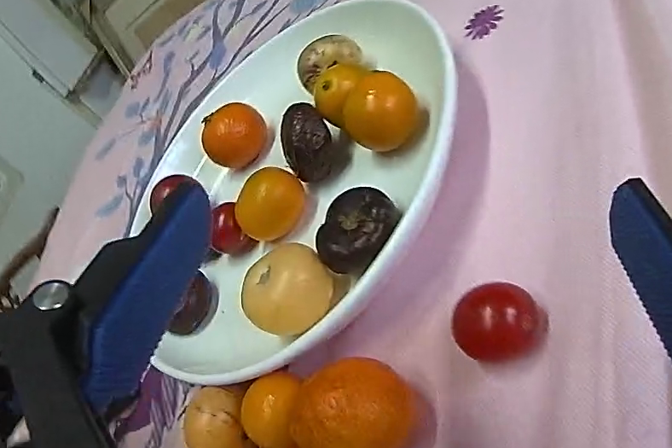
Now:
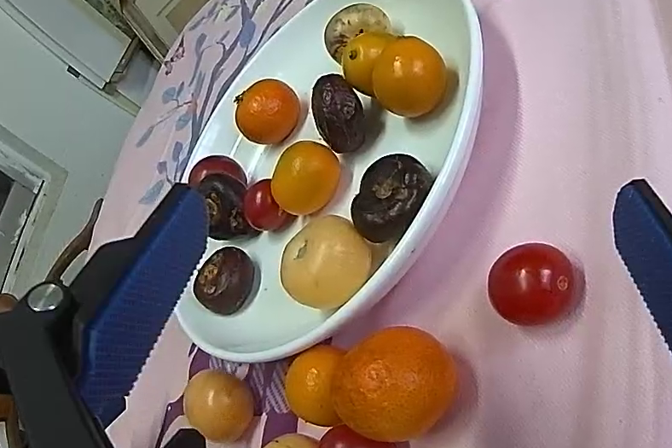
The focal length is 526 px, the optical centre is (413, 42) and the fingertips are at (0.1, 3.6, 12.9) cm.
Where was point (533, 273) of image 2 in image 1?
[498, 311]
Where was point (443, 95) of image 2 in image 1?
[414, 131]
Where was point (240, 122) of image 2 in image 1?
[206, 143]
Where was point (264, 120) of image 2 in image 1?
[231, 143]
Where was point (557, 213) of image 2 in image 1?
[523, 254]
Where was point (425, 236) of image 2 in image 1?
[390, 270]
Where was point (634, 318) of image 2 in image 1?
[597, 358]
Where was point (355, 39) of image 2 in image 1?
[328, 70]
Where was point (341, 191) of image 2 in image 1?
[305, 220]
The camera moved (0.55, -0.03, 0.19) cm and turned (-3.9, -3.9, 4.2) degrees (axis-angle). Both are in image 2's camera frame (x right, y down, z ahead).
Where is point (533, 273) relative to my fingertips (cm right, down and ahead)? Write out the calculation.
In image 1: (498, 311)
Lens distortion: significant, but it mostly cancels in the depth
Corrected for the turn = (498, 311) rotated by (3.9, 3.9, -4.2) degrees = (550, 263)
Parallax in x = 550 - 533 = 17 px
Pixels from centre = 550 - 413 = 137 px
Depth = (focal length * move right - pixels from centre * move ahead) / parallax = (526 * 0.55 - 137 * 0.19) / 17 = (289.3 - 26.03) / 17 = 263.27 / 17 = 15.5 cm
Right of the camera: about 3.9 cm
Down from the camera: about 7.5 cm
Offset = (right, down, depth) - fingertips = (3.9, 7.5, 15.5) - (0.1, 3.6, 12.9) = (3.8, 3.9, 2.6) cm
Between the fingers? no
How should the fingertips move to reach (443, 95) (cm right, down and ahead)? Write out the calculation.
In image 1: (414, 131)
Lens distortion: too large to triangulate
Depth by eye: about 25.7 cm
Right of the camera = (x - centre x) * depth / focal length = (443 - 413) * 25.7 / 526 = 1.5 cm
Down from the camera = (y - centre y) * depth / focal length = (95 - 42) * 25.7 / 526 = 2.6 cm
Offset = (right, down, depth) - fingertips = (1.5, 2.6, 25.7) - (0.1, 3.6, 12.9) = (1.4, -1.0, 12.8) cm
Between the fingers? no
